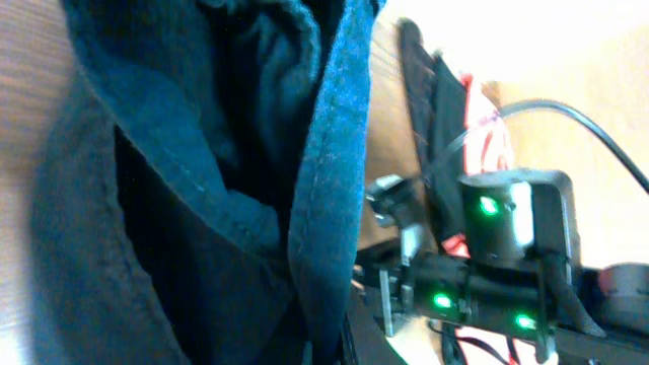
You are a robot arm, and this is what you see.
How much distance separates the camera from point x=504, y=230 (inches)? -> 8.4 in
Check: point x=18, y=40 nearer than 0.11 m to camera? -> nope
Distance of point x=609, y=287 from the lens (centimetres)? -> 20.9 cm
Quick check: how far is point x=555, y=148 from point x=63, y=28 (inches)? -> 37.6 in
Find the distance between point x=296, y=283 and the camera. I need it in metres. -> 0.081 m
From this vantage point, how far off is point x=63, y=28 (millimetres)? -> 240 mm
